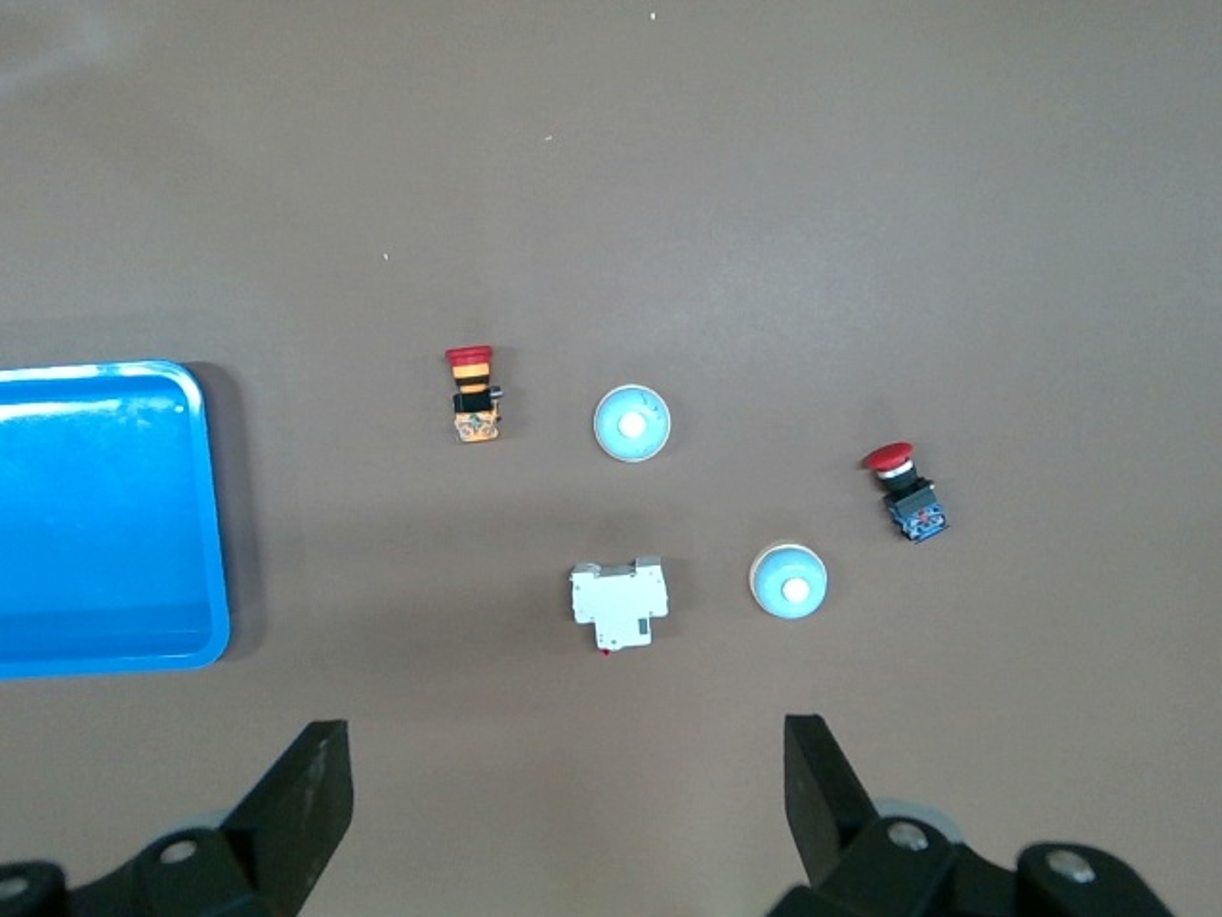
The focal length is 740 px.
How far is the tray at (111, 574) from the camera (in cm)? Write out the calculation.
Real size ≈ 26.2 cm
Opposite edges: (101, 365), (115, 670)
Size in the image = √((115 − 101)² + (670 − 365)²) = 305 px
Distance from the camera = focal length × real size / size in the image = 740 × 26.2 / 305 = 63.6 cm
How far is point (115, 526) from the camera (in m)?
0.643
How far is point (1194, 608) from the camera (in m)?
0.632
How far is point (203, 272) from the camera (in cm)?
62.3
